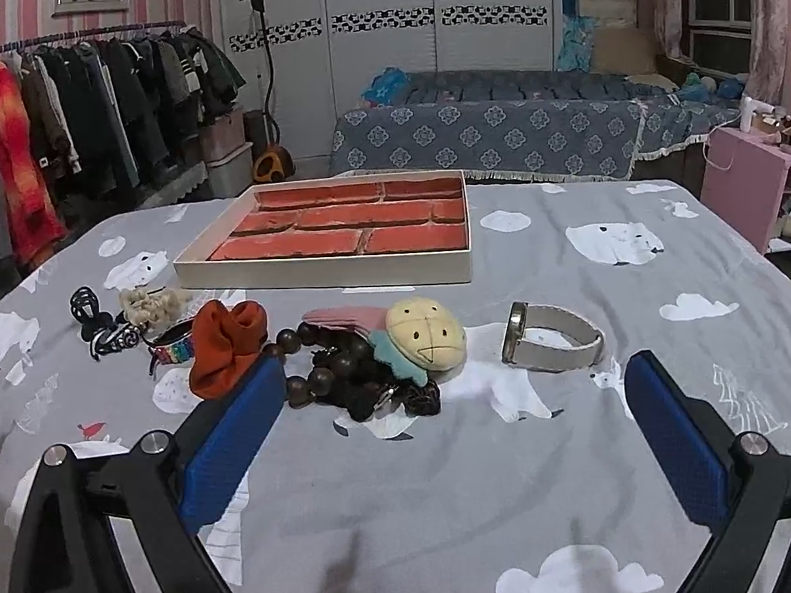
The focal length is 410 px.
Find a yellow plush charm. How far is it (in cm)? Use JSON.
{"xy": [423, 330], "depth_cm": 27.2}
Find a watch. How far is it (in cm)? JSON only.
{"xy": [527, 354], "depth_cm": 27.6}
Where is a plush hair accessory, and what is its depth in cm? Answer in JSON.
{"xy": [226, 339], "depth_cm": 24.3}
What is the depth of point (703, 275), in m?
0.36
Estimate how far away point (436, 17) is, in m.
3.10
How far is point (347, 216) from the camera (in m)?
0.55
